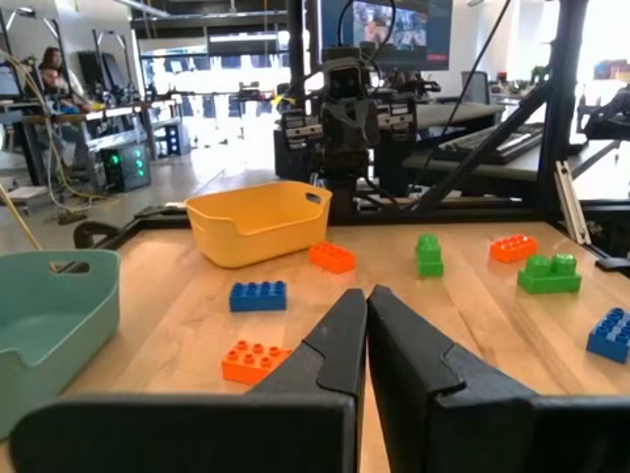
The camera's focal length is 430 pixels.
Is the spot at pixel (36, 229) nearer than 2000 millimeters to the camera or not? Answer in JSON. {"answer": false}
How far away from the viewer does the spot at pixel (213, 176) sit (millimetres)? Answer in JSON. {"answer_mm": 4762}
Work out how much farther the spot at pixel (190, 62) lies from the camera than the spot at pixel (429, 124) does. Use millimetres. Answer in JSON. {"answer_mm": 3994}
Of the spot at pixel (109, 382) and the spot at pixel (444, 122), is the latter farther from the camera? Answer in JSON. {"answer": true}
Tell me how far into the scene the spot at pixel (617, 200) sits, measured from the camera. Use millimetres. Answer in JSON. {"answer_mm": 756}
